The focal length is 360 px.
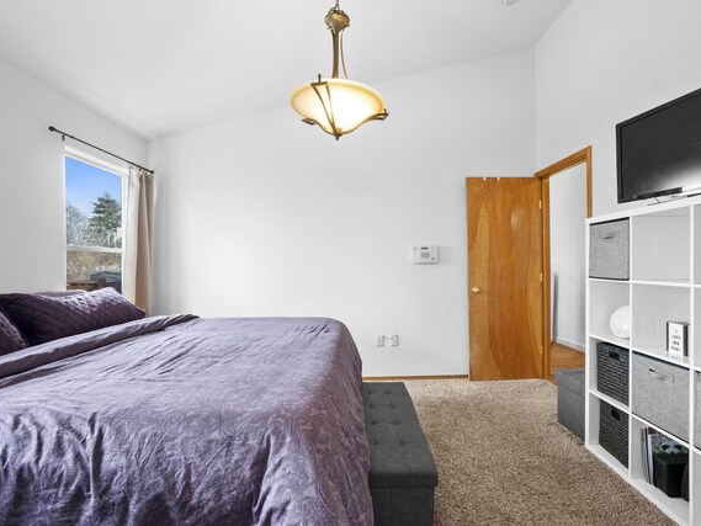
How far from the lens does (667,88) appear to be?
6.90 ft

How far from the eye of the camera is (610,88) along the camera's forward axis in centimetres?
257

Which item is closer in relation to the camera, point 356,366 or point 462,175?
point 356,366

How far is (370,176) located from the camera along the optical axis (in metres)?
3.75

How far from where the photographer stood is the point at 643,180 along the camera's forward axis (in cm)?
192

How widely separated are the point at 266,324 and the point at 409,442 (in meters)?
1.29

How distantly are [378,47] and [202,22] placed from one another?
146cm

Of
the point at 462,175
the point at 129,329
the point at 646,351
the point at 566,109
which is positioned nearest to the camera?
the point at 646,351

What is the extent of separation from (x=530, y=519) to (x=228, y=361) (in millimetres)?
1537

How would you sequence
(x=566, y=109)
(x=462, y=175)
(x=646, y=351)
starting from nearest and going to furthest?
1. (x=646, y=351)
2. (x=566, y=109)
3. (x=462, y=175)

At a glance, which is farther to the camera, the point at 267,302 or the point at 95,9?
the point at 267,302

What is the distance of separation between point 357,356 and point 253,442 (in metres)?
1.55

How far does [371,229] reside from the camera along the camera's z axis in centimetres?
375

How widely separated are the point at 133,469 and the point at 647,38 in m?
3.37

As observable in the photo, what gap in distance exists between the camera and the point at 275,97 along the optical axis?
3660 mm

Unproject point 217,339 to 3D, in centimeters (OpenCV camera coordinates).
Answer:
(-74, 43, 205)

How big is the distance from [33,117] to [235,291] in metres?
2.10

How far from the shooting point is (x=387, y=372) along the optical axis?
12.2ft

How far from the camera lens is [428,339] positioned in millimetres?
3696

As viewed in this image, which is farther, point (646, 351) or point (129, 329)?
point (129, 329)

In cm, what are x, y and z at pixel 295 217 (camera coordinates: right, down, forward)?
(-57, -48, 382)

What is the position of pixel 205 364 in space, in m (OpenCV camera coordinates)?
(-0.61, 0.43, 1.56)

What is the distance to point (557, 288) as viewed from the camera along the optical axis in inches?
188
